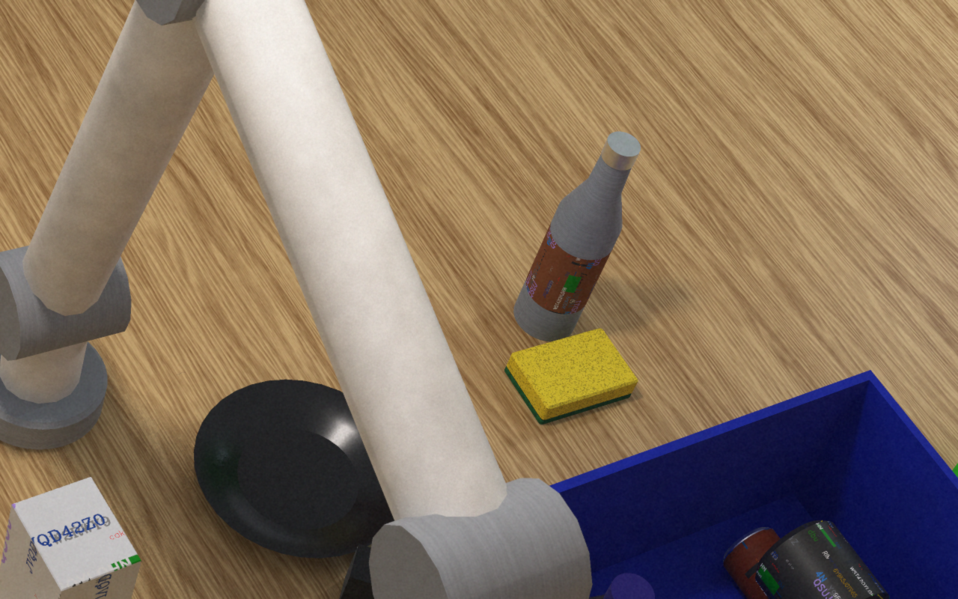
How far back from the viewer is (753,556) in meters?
1.681

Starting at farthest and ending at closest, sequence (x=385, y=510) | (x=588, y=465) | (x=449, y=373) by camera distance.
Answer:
(x=588, y=465) → (x=385, y=510) → (x=449, y=373)

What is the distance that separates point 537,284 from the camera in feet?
5.932

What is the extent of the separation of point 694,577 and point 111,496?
49.7cm

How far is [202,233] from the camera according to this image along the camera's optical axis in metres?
1.817

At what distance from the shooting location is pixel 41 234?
145.1cm

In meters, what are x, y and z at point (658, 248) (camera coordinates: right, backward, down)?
(0.177, -1.971, -0.050)

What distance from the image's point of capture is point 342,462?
66.32 inches

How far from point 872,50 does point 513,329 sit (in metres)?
0.686

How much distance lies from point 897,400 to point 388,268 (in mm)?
940

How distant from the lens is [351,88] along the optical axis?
2.000 metres

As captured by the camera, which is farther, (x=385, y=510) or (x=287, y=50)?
(x=385, y=510)

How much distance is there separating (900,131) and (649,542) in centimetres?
71.5

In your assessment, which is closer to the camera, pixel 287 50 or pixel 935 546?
pixel 287 50

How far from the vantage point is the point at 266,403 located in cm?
169.0

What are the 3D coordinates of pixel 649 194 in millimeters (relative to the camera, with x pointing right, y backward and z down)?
(172, -2020, -107)

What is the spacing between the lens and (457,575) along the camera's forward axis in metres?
1.046
